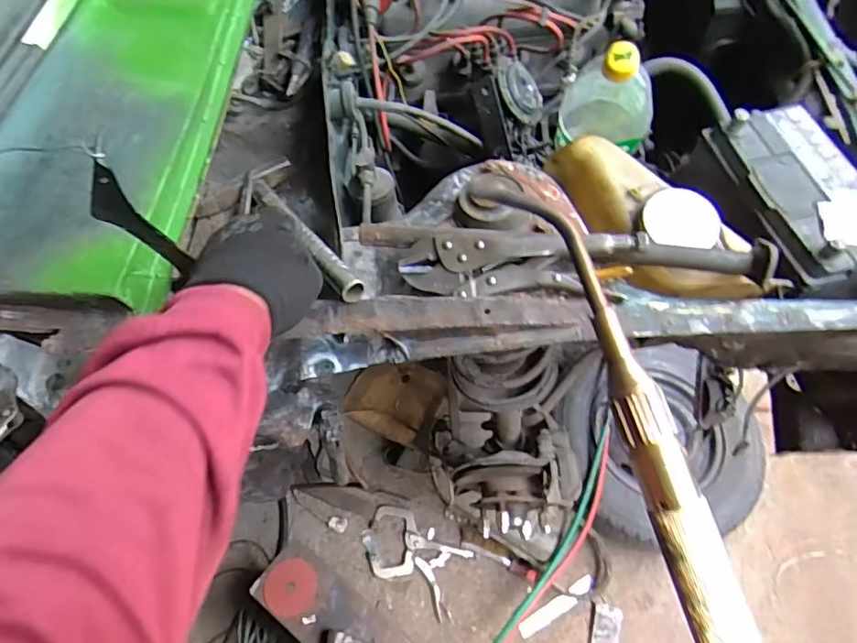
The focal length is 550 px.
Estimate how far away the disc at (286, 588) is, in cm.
105.6
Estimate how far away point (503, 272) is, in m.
0.483
